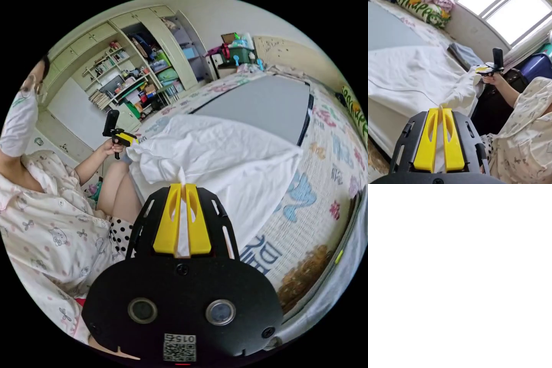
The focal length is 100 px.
Checking: how far is the spot at column 368, row 134 from my camera right now? 5.9 inches
Checking: how far is the white long sleeve at column 405, row 78 from my camera right now? 12.1 inches
Checking: how far is the spot at column 453, row 149 from my camera right now? 2.6 inches
